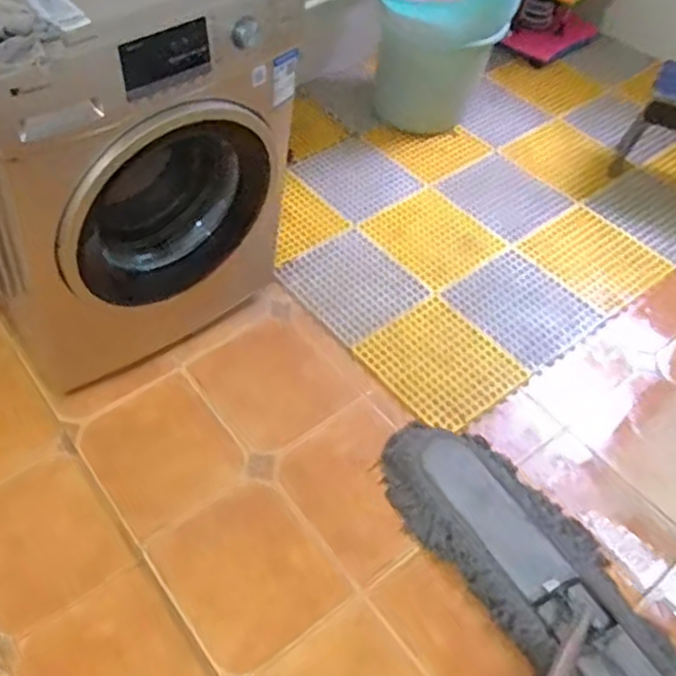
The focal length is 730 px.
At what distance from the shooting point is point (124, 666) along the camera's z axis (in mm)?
1335

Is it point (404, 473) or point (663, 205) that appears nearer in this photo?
point (404, 473)

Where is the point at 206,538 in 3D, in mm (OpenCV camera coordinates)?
(-264, 383, 1463)

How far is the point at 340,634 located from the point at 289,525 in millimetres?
203

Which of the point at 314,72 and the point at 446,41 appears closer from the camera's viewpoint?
the point at 446,41

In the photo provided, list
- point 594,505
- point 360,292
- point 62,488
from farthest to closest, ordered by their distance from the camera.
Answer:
1. point 360,292
2. point 594,505
3. point 62,488

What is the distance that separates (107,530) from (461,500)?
687mm

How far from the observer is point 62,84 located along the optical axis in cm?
98.0

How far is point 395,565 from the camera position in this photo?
1.478 m

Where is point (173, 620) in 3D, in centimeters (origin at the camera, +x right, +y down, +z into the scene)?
(-31.0, 51.2, 138.7)

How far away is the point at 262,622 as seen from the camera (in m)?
1.396

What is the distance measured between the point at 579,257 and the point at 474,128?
0.559 meters

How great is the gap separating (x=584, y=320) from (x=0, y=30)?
1.495m

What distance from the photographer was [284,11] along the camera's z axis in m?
1.181

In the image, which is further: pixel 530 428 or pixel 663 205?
pixel 663 205

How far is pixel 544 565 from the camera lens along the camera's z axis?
1.500 metres

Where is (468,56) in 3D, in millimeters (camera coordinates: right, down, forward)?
(350, -776, 2034)

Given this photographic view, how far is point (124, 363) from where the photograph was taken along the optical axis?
62.90 inches

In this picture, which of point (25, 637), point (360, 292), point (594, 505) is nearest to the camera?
point (25, 637)

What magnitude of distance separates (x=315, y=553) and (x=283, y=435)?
283 mm

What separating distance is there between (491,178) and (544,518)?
3.252ft

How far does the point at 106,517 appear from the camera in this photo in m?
1.458

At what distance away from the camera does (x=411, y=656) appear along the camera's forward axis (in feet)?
4.627
